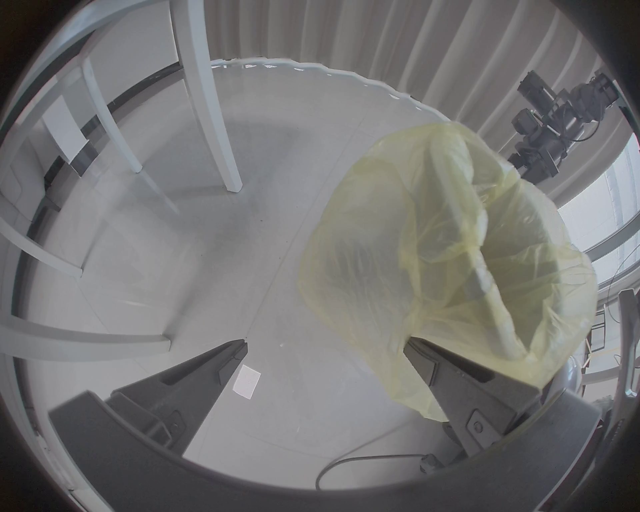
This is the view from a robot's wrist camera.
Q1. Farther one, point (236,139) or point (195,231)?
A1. point (236,139)

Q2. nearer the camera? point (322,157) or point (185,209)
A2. point (185,209)

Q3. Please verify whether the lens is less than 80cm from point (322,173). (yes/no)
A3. Yes

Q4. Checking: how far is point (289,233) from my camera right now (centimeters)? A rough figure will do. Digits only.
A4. 32

